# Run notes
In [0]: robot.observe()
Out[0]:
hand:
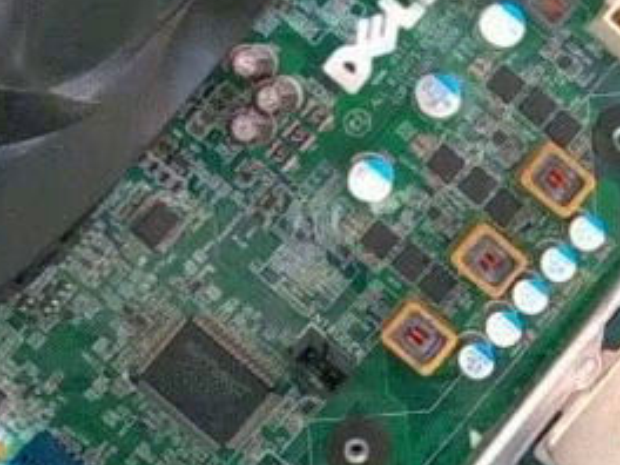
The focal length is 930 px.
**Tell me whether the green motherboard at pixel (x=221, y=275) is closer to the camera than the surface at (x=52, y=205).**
no

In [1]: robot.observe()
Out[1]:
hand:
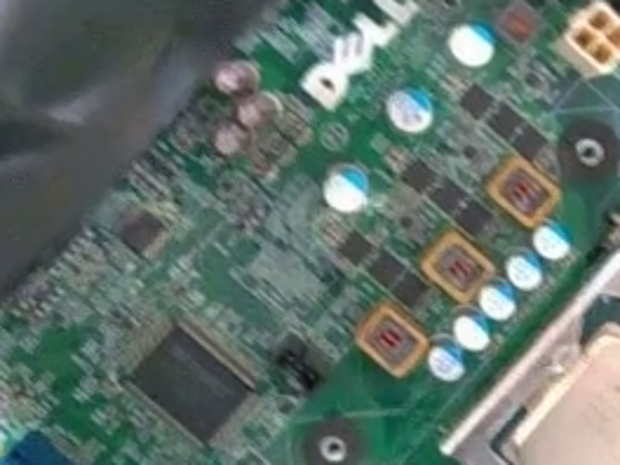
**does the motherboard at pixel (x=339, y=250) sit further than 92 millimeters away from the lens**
yes

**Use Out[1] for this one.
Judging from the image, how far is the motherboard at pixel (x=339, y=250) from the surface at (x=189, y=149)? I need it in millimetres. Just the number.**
35

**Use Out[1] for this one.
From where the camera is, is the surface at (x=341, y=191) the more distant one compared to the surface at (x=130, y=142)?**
yes

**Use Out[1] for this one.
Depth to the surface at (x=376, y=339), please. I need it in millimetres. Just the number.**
176

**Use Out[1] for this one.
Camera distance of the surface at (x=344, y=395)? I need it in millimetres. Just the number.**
183

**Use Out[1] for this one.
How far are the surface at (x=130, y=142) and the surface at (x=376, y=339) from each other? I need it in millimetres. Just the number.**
69

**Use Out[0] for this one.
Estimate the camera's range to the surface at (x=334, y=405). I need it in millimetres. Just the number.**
174

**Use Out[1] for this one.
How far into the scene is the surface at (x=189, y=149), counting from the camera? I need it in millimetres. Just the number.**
180

